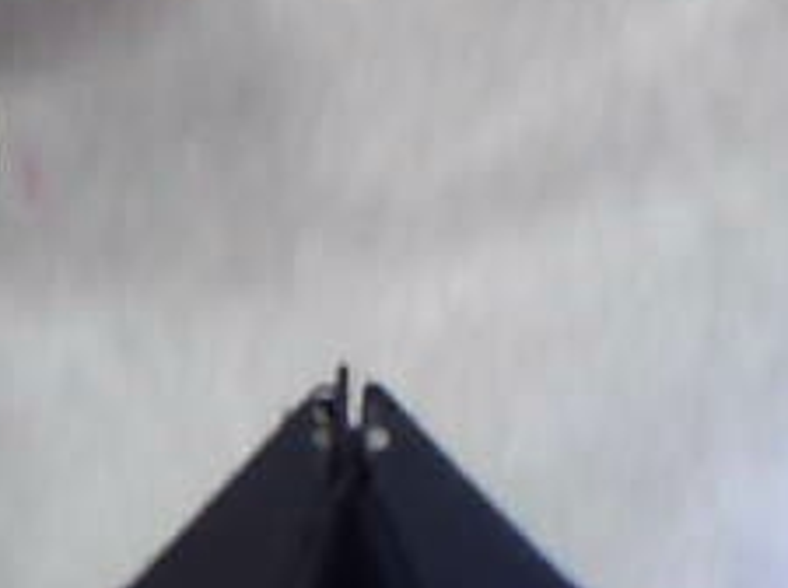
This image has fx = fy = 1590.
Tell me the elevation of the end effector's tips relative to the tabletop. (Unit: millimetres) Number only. 121
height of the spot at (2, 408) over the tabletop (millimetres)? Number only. 0
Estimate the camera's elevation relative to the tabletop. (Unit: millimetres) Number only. 254
